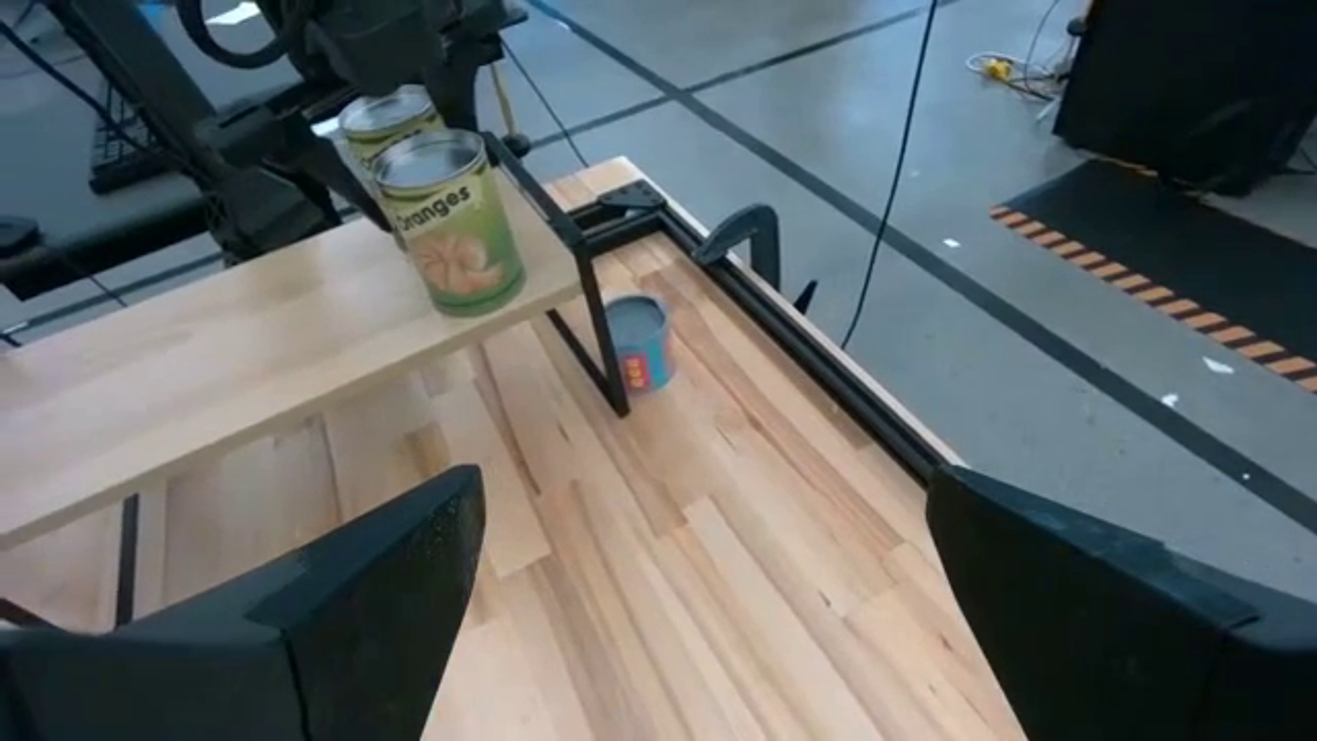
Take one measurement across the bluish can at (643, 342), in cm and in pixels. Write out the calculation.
Real span: about 8.0 cm
Edges: (631, 297), (657, 388)
Apparent span = sqrt((657 - 631)^2 + (388 - 297)^2) = 95 px
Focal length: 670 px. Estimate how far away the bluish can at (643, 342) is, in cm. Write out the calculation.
Depth = focal length * real span / apparent span = 670 * 8.0 / 95 = 56.4 cm
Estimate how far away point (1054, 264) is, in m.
1.932
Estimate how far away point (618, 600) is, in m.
0.450
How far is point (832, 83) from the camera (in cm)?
288.9
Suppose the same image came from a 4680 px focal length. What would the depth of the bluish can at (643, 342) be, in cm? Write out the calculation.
Depth = focal length * real span / apparent span = 4680 * 8.0 / 95 = 394.1 cm
